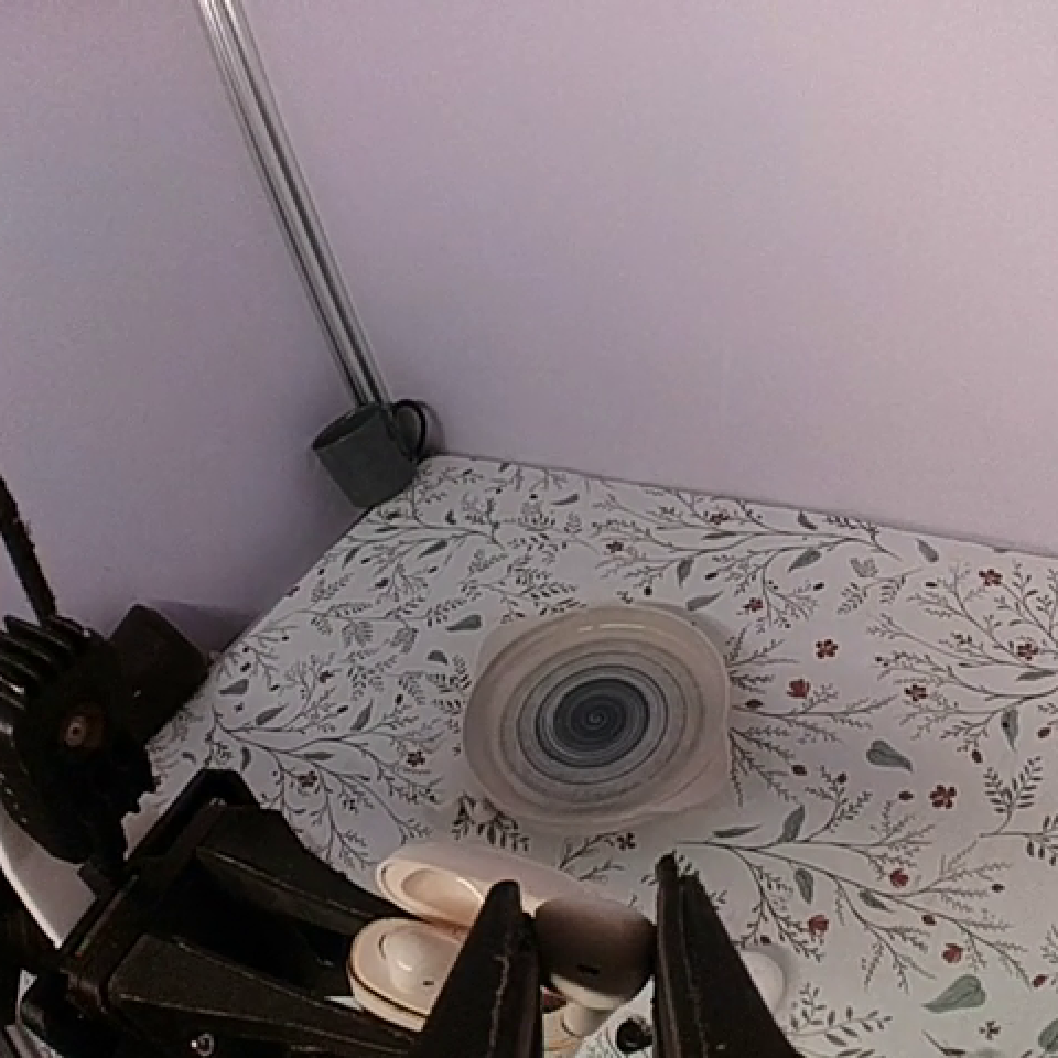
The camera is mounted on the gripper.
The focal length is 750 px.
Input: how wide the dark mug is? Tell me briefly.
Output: Looks like 12.4 centimetres.
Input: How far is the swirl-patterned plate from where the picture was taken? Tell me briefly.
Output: Close to 50.0 centimetres.
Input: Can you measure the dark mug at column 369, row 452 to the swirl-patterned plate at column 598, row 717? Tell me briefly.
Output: They're about 42.1 centimetres apart.
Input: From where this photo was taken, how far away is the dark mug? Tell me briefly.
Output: I'd say 77.8 centimetres.
